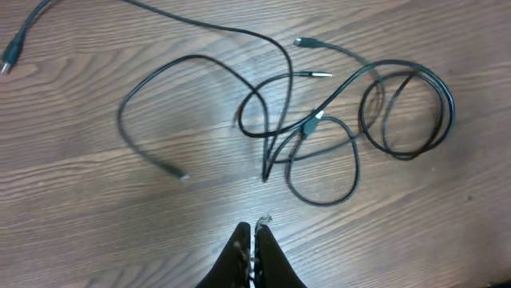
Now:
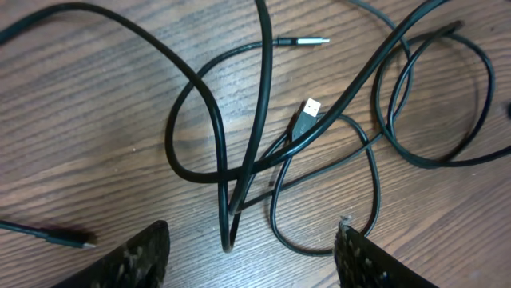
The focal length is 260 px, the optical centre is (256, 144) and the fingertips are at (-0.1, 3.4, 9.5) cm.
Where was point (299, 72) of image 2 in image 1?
[312, 91]
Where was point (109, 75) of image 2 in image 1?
[209, 87]
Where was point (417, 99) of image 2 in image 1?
[391, 114]
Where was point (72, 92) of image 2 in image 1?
[190, 94]
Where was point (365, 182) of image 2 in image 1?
[350, 163]
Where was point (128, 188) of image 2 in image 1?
[211, 148]
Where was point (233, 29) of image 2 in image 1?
[275, 65]
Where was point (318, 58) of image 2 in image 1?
[325, 84]
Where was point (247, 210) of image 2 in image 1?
[275, 168]
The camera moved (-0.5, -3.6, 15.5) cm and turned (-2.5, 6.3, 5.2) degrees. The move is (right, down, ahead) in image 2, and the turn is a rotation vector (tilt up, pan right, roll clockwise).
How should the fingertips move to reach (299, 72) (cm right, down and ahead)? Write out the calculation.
In image 1: (312, 91)
Lens distortion: small
Corrected for the turn = (312, 91) rotated by (2.5, -6.3, -5.2) degrees = (278, 76)
Parallax in x = 278 - 299 = -21 px
Pixels from centre = 278 - 256 = 22 px
Depth = (focal length * move right - pixels from centre * move ahead) / parallax = (260 * (-0.5) - 22 * 15.5) / (-21) = (-130 - 341) / (-21) = -471 / (-21) = 22.4 cm
Right of the camera = (x - centre x) * depth / focal length = (299 - 256) * 22.4 / 260 = 3.7 cm
Down from the camera = (y - centre y) * depth / focal length = (72 - 144) * 22.4 / 260 = -6.2 cm
Offset = (right, down, depth) - fingertips = (3.7, -6.2, 22.4) - (-0.1, 3.4, 9.5) = (3.8, -9.6, 12.9) cm
Between the fingers? no
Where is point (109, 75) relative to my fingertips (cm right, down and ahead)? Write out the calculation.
In image 1: (209, 87)
Lens distortion: small
Corrected for the turn = (209, 87) rotated by (2.5, -6.3, -5.2) degrees = (172, 79)
Parallax in x = 172 - 109 = 63 px
Pixels from centre = 172 - 256 = -84 px
Depth = (focal length * move right - pixels from centre * move ahead) / parallax = (260 * (-0.5) - (-84) * 15.5) / 63 = (-130 - (-1302)) / 63 = 1172 / 63 = 18.6 cm
Right of the camera = (x - centre x) * depth / focal length = (109 - 256) * 18.6 / 260 = -10.5 cm
Down from the camera = (y - centre y) * depth / focal length = (75 - 144) * 18.6 / 260 = -4.9 cm
Offset = (right, down, depth) - fingertips = (-10.5, -4.9, 18.6) - (-0.1, 3.4, 9.5) = (-10.4, -8.3, 9.1) cm
Between the fingers? no
